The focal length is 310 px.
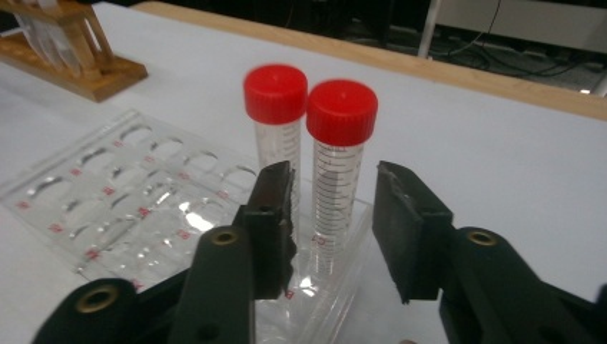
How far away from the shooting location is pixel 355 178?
96 millimetres

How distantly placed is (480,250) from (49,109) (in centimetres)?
40.0

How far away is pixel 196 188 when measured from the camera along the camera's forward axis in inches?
5.64

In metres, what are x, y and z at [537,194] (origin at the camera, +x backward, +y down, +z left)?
(-0.228, 0.017, -0.173)

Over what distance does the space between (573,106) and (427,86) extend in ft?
0.541

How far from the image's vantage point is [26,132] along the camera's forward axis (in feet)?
0.952

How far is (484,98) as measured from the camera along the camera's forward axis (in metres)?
0.322

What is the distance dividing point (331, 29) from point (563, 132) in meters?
1.785

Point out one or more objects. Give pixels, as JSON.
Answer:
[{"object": "clear well plate", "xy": [129, 194]}]

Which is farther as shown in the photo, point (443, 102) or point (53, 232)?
point (443, 102)

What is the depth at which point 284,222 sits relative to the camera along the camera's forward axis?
7.5cm

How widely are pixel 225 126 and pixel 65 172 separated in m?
0.155

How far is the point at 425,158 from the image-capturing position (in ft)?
0.847

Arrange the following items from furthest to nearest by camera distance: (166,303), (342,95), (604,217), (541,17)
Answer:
(541,17) > (604,217) > (342,95) > (166,303)

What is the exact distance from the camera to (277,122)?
0.099 metres

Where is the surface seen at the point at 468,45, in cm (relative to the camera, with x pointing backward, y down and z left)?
(-179.0, -73.1, -96.1)

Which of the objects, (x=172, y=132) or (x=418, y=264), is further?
(x=172, y=132)

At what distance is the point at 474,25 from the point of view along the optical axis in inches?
55.06
